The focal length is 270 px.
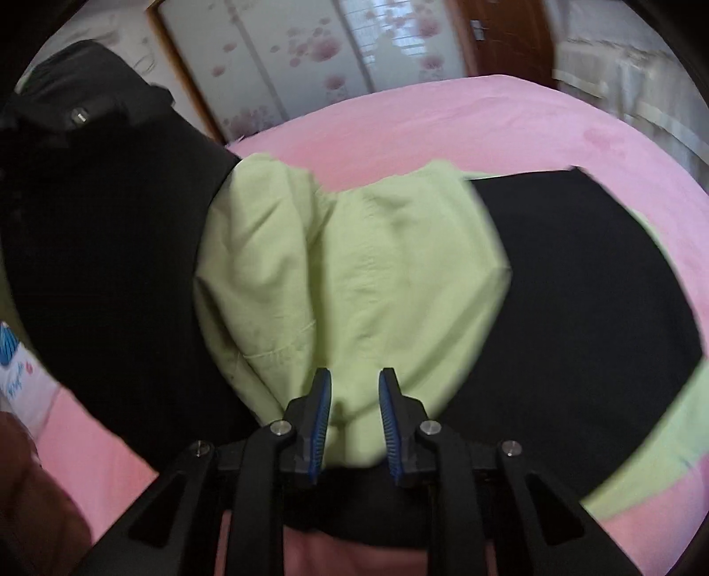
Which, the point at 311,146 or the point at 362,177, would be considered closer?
the point at 362,177

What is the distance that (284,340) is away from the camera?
0.126 m

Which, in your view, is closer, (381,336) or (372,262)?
(381,336)

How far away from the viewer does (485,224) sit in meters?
0.175

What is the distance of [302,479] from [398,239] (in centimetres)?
15.7

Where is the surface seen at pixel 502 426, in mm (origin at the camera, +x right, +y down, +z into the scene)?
(70, 57, 107)

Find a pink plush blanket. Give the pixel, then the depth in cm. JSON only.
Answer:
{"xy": [443, 115], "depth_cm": 46.0}

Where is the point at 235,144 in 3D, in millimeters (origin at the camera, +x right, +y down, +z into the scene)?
(-690, -930, 1256)

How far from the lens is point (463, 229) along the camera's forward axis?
6.82 inches

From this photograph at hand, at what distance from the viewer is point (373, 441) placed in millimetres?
118

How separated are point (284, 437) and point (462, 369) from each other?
0.092m

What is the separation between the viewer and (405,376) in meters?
0.125

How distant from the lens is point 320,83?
1.433m

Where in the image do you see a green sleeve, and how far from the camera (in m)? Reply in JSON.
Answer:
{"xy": [355, 275], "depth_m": 0.168}

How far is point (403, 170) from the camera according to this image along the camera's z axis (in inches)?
12.39

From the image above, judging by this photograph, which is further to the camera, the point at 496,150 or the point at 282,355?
the point at 496,150

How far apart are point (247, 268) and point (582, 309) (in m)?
0.193

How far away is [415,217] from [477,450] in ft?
0.543

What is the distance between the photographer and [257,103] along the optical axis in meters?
1.571
